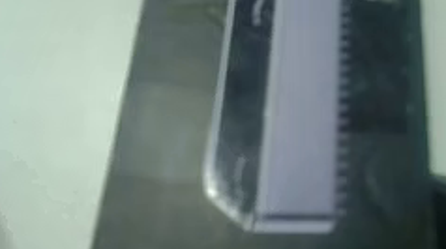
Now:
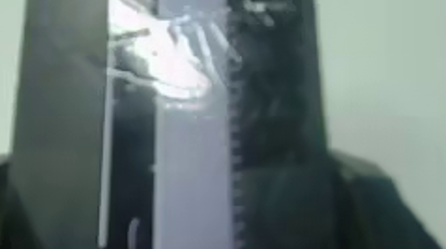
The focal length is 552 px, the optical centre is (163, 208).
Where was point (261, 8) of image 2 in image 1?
moved
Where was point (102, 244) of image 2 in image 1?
moved
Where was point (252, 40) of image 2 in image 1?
moved
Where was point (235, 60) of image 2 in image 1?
moved
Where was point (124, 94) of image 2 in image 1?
moved
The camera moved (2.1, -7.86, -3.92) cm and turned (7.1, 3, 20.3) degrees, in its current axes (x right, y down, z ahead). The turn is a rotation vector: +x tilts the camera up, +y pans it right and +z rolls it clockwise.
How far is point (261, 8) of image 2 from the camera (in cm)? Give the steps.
Match in image 1: it moved, so can't triangulate
Depth by eye ≈ 10.4 cm
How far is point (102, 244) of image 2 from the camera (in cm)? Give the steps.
Match in image 1: it moved, so can't triangulate
Depth by eye ≈ 9.1 cm
